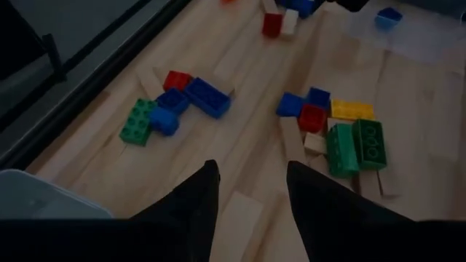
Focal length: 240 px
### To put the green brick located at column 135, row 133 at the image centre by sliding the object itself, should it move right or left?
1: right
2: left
1

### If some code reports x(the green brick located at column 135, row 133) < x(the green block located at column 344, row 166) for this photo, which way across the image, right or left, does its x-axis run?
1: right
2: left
1

